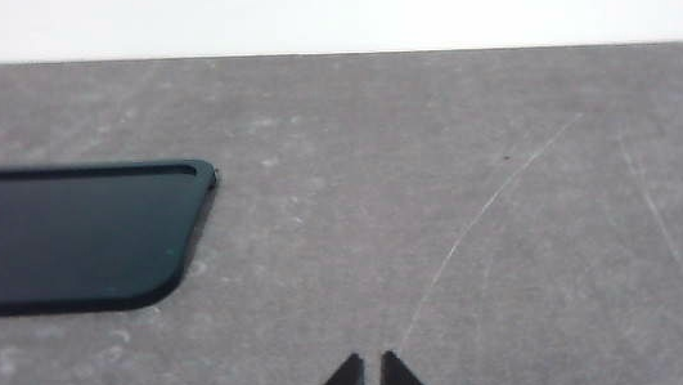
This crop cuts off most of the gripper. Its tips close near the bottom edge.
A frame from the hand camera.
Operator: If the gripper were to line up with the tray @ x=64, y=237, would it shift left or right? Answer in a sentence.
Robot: Horizontally, the tray @ x=64, y=237 is offset from the gripper to the left.
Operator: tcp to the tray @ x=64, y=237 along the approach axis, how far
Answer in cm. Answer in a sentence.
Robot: The remaining forward travel before the fingers are even with the tray @ x=64, y=237 is 23.6 cm.
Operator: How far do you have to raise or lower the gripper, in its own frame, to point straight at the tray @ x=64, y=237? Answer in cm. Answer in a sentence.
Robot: The TCP, moving up or down in the end effector's frame to center on the tray @ x=64, y=237, needs to go 6.2 cm down.
